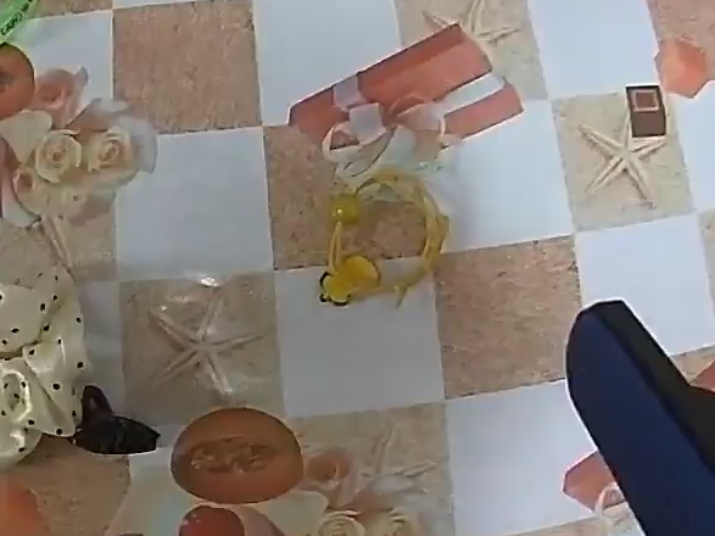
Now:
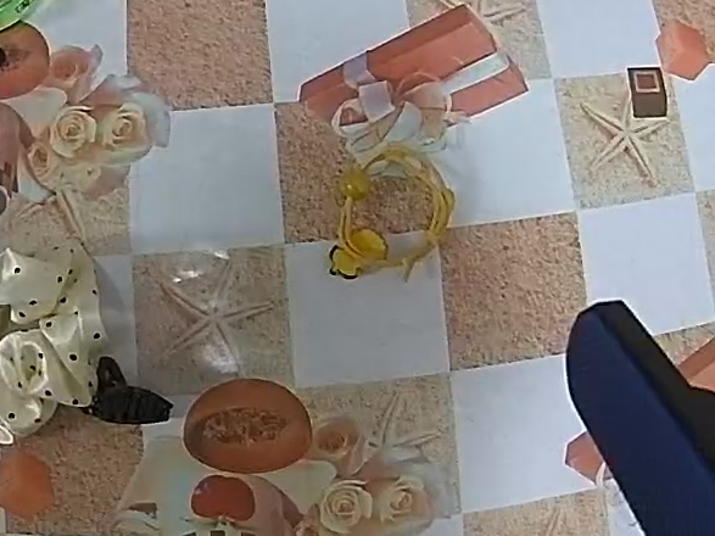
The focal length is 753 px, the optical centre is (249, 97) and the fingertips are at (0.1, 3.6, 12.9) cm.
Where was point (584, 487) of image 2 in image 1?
[583, 516]
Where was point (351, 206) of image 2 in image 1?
[341, 231]
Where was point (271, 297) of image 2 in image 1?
[260, 325]
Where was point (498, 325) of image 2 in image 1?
[494, 353]
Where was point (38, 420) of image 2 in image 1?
[22, 450]
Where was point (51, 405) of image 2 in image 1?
[35, 434]
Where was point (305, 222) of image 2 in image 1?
[295, 248]
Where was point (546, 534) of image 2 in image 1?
out of view
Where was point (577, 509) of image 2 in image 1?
out of view
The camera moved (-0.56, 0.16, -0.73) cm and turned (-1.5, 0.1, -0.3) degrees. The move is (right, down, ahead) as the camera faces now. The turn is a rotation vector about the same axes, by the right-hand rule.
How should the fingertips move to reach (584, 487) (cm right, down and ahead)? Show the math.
Match in image 1: (583, 516)
Lens distortion: too large to triangulate
Depth ≈ 27.3 cm
Right of the camera ≈ 14.6 cm
Down from the camera ≈ 17.1 cm
From the fingertips = (right, down, depth) − fingertips = (14.6, 17.1, 27.3) − (0.1, 3.6, 12.9) = (14.5, 13.5, 14.4) cm
Is that point where the fingertips would close? no
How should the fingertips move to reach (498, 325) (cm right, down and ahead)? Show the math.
Match in image 1: (494, 353)
Lens distortion: too large to triangulate
Depth ≈ 30.3 cm
Right of the camera ≈ 10.8 cm
Down from the camera ≈ 9.9 cm
From the fingertips = (right, down, depth) − fingertips = (10.8, 9.9, 30.3) − (0.1, 3.6, 12.9) = (10.7, 6.3, 17.4) cm
Is that point where the fingertips would close? no
